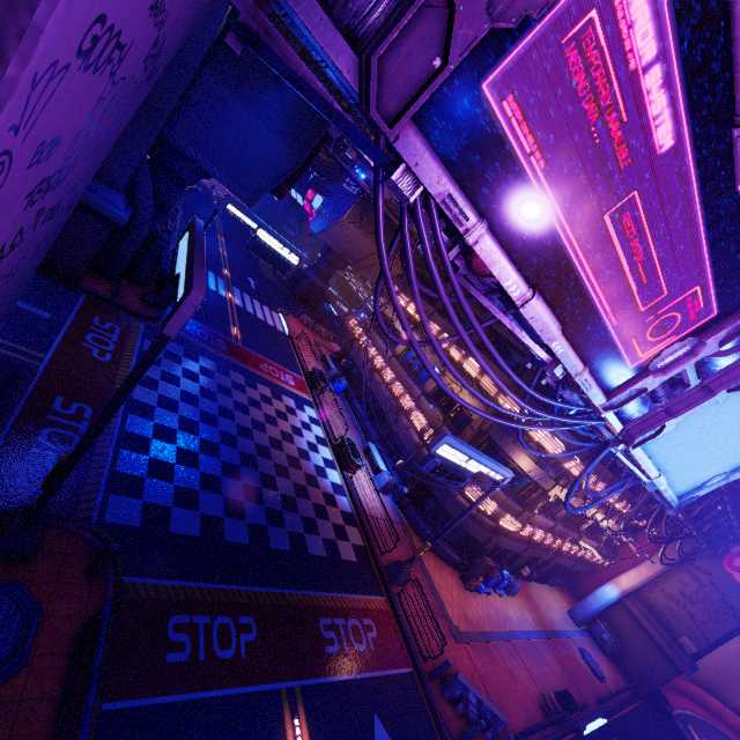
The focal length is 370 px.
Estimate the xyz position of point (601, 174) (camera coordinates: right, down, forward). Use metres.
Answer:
(2.51, -2.12, 4.00)

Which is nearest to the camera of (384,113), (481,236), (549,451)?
(384,113)

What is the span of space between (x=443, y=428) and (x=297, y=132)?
57.2 ft

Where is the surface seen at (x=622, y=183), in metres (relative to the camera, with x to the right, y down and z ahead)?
(2.82, -2.09, 4.14)

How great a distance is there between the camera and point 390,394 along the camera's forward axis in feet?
89.5

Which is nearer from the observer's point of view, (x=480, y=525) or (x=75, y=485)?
(x=75, y=485)

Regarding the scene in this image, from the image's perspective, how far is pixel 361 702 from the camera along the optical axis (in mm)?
11320

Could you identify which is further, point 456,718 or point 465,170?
point 456,718

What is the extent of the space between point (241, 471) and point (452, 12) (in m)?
15.6

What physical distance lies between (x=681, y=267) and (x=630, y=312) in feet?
2.72

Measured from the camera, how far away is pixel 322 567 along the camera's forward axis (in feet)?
47.5

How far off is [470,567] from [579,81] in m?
23.5

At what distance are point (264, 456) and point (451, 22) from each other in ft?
55.3

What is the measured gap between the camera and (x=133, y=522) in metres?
10.6

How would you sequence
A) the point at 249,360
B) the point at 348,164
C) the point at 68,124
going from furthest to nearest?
the point at 348,164, the point at 249,360, the point at 68,124

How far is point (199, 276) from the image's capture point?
23.3 feet

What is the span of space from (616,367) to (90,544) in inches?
489

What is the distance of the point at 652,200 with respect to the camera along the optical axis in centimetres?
438

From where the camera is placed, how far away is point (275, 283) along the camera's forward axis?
44844mm

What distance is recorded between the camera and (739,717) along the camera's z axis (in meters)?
37.8

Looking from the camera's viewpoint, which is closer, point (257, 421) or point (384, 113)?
point (384, 113)

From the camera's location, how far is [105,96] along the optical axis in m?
3.07

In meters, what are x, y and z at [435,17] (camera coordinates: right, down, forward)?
(0.49, -2.63, 2.76)
